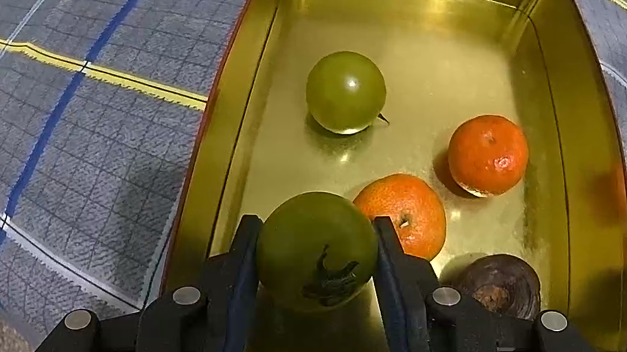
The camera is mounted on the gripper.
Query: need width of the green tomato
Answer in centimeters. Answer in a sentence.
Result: The physical width of the green tomato comes out to 3.4 centimetres.
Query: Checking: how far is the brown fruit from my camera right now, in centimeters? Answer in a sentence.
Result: The camera sees the brown fruit at a depth of 12.0 centimetres.
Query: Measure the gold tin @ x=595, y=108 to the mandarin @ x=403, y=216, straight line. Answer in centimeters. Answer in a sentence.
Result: The direct distance between the gold tin and the mandarin works out to 11.8 centimetres.
